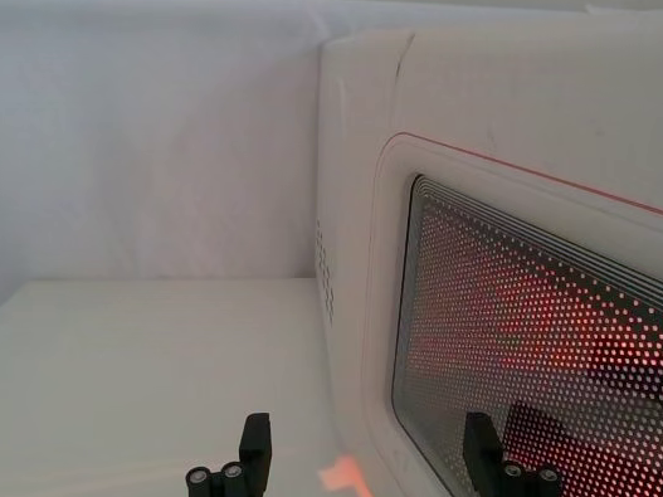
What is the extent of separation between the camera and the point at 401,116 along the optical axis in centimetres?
21.8

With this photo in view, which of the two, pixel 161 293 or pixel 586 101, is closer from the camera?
pixel 586 101

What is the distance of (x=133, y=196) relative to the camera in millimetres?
534

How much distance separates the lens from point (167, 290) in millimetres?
545

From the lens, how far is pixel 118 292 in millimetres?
534

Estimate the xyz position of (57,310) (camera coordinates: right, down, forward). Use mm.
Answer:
(-273, 61, 496)

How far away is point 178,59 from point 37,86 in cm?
13.9

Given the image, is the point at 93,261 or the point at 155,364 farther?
the point at 93,261

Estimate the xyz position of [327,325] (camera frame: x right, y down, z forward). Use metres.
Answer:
(-0.003, 0.064, 0.413)

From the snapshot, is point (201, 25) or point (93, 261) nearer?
point (201, 25)

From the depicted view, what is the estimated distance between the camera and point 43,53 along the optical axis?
0.478m

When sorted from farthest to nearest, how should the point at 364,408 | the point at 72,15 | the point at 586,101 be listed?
the point at 72,15 > the point at 364,408 > the point at 586,101

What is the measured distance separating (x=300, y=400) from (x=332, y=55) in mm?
270

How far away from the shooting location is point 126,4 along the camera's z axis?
1.547 ft

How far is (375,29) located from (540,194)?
0.411 metres

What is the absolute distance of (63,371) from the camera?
0.406m

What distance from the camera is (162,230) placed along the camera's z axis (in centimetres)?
55.0

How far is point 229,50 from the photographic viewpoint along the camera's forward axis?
1.612ft

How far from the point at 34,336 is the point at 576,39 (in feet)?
1.584

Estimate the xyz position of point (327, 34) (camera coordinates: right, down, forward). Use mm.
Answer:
(-4, -210, 493)

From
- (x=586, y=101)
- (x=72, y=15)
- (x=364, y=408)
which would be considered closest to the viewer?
(x=586, y=101)

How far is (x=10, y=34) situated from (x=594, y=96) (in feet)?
1.745

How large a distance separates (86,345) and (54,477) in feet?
0.491
